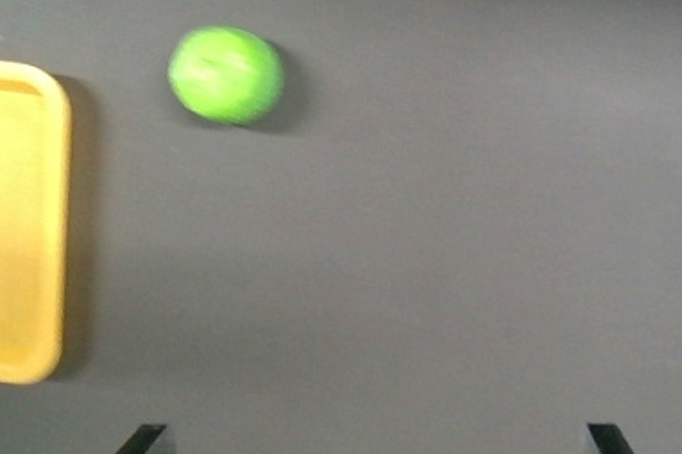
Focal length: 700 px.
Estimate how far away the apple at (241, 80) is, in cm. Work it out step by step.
Physical size: about 9.0 cm
Edge pixels: (170, 57), (282, 94)
Apparent size = sqrt((282 - 170)^2 + (94 - 57)^2) = 118 px
Distance = focal length * physical size / apparent size = 700 * 9.0 / 118 = 53.4 cm
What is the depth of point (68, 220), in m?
0.59
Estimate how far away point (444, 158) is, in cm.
57.0
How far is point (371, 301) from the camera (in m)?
0.59
